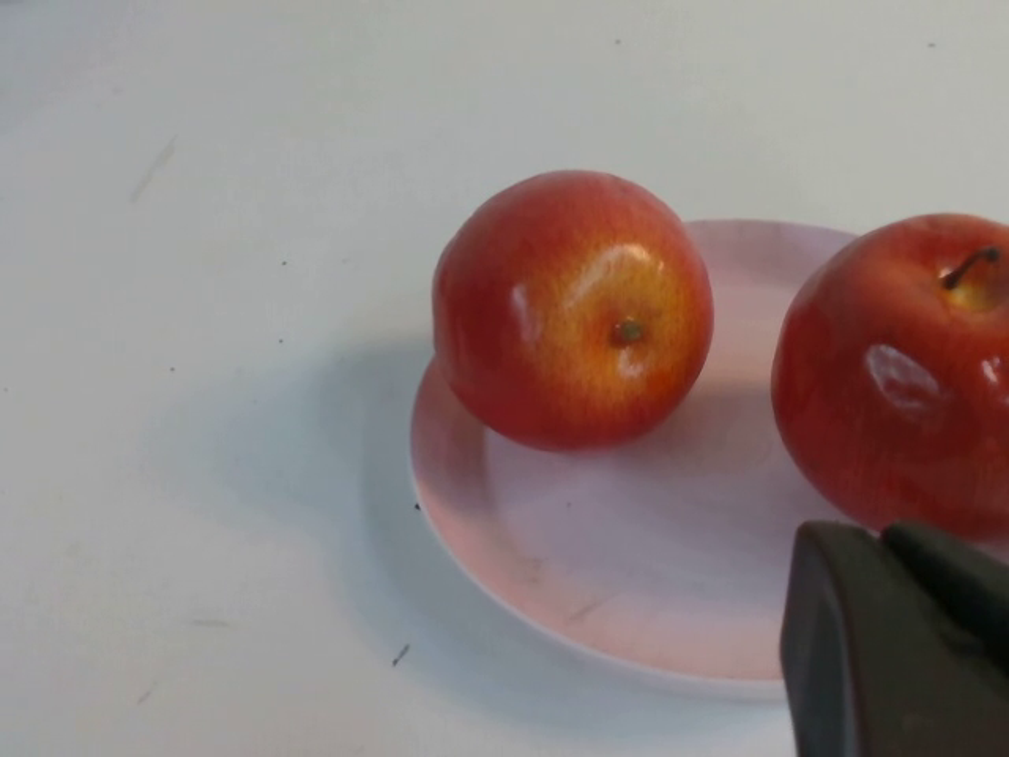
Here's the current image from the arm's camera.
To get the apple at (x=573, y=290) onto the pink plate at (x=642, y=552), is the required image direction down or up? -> down
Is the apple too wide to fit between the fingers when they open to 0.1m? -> No.
